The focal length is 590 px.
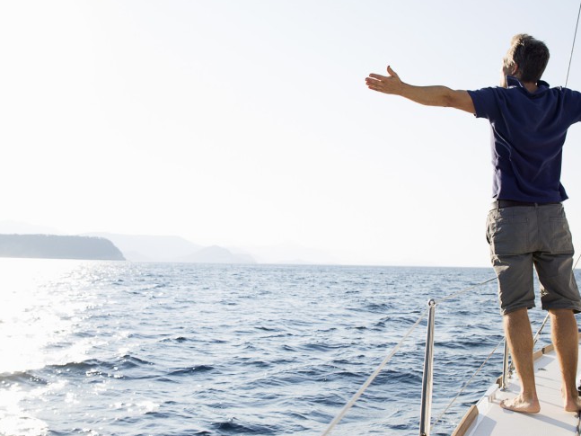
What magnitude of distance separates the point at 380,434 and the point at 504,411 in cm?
264

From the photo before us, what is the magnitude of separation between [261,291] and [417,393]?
22.3 meters

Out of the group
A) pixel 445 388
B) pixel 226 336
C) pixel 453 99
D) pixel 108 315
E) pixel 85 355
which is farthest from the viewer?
pixel 108 315

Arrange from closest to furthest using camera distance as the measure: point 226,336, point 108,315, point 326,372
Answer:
point 326,372, point 226,336, point 108,315

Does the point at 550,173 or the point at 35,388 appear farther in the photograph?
the point at 35,388

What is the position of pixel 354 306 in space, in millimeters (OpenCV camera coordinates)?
(2066, 2842, 18949)

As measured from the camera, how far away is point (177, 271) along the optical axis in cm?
7137

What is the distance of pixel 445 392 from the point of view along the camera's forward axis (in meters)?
6.34

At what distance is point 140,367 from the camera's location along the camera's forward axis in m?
8.55

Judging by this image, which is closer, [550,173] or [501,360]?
[550,173]

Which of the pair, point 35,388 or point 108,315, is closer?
point 35,388

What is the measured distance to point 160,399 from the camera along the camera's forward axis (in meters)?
6.56

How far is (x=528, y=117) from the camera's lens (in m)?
2.40

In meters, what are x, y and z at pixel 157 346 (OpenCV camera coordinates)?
(-2.34, 2.27, 10.51)

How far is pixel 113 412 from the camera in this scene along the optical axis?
6075mm

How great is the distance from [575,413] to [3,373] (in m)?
7.68

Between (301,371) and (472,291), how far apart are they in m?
18.9

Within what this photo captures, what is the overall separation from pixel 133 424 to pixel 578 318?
11438 mm

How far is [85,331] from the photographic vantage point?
12877 millimetres

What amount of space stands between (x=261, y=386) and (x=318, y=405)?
3.77ft

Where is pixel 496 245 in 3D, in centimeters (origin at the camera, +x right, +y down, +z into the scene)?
(88, 12, 249)

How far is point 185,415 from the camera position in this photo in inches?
230

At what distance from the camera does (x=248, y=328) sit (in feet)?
42.9
